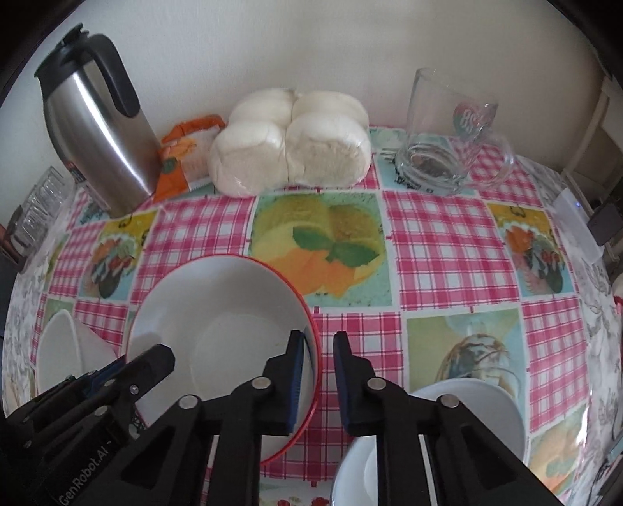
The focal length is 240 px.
sensor-to-surface at column 436, row 218 distance (cm) = 20
the surface at column 421, row 261 camera depth (cm) = 18
greater camera distance (the surface at column 358, row 401, the surface at column 284, row 216) = surface at column 284, row 216
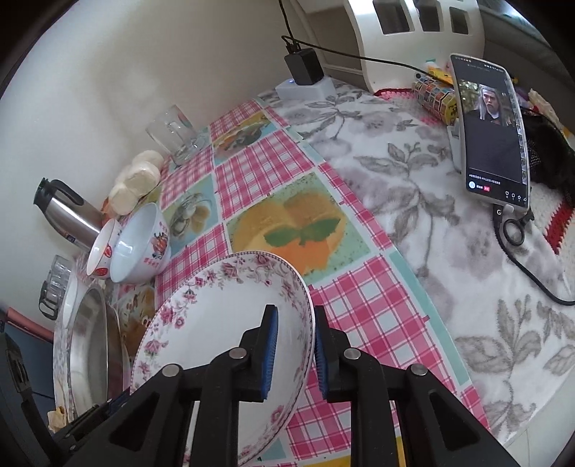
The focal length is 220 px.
sensor-to-surface at column 300, row 204 distance (cm) = 22
the surface at column 158, row 354 camera depth (cm) = 17
greater camera distance (the surface at column 352, row 340, the surface at column 237, row 166) = surface at column 237, row 166
